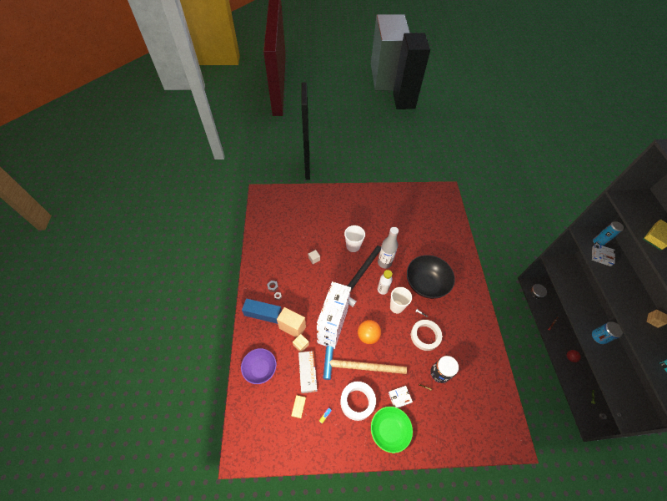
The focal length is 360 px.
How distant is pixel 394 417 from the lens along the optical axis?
3.906 feet

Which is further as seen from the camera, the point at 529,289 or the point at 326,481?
the point at 529,289

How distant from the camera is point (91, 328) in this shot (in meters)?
1.974

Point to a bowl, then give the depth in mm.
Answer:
(391, 429), 1175 mm

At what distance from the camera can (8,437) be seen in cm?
169.4

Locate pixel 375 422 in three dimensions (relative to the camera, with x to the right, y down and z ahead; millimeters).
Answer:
(136, 556, 1172)

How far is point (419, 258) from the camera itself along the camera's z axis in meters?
1.455

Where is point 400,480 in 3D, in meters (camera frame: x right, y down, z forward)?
(0.304, 1.041, 1.646)

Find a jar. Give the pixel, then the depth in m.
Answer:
(444,369), 1.179 m

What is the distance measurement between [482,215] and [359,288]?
1.413m

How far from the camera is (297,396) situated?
120.5 centimetres

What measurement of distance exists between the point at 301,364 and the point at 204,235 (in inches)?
53.86

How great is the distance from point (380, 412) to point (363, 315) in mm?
348

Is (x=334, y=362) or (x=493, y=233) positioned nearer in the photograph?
(x=334, y=362)

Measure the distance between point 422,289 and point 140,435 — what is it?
1477 millimetres

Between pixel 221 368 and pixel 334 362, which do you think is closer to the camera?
pixel 334 362

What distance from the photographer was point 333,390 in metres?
1.237

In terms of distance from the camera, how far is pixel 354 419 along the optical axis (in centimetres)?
117.6

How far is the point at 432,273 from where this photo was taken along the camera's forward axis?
1.477 m
